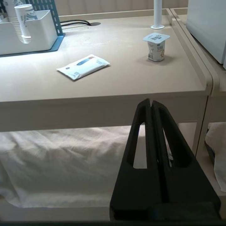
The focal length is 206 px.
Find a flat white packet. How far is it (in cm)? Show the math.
Position in the image: (83, 66)
Endpoints: (65, 75), (103, 58)
Size in pixels = sqrt((103 - 65)**2 + (75 - 58)**2) = 42 px
True size ~ 12.3 cm
Depth = focal length * true size / size in pixels = 206 * 12.3 / 42 = 60.3 cm
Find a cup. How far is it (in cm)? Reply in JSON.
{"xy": [155, 47], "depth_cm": 56.4}
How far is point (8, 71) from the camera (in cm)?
60.4
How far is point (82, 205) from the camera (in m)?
0.804
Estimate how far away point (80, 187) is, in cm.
82.0
